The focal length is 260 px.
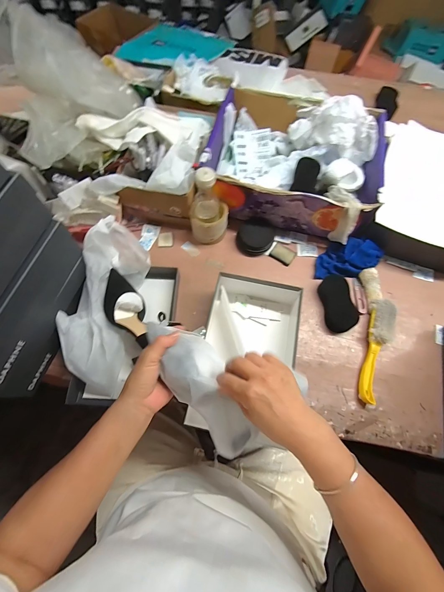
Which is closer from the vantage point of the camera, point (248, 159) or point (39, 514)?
point (39, 514)

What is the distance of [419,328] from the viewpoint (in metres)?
0.603

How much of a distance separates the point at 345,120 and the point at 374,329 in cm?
47.1

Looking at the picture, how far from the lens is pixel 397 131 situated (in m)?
0.675

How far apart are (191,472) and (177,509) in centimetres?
10.8

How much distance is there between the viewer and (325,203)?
56.6 cm

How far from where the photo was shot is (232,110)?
68.7 cm

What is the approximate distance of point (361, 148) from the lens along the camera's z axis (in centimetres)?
66.0

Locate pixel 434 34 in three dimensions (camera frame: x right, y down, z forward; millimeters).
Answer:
(1415, -1741, 1757)

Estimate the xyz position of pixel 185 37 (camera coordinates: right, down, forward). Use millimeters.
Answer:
(-144, -1007, 1030)

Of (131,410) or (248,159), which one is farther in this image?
(248,159)

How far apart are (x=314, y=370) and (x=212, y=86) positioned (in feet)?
2.820

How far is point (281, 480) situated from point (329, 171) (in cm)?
68.4

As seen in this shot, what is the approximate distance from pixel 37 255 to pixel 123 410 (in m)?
0.308

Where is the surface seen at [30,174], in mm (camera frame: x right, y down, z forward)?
(-488, -310, 673)

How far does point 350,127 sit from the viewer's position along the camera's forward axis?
0.599 metres

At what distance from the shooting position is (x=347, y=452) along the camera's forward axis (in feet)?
0.968

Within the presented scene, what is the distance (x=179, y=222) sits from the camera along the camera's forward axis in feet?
2.213

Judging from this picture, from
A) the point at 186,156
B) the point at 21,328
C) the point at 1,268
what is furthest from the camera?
the point at 186,156

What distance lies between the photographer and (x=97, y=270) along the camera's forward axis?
0.543 meters

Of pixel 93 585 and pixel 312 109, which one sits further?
pixel 312 109

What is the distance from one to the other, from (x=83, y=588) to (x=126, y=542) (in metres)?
0.077

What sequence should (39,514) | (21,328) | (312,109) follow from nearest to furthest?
(39,514) → (21,328) → (312,109)
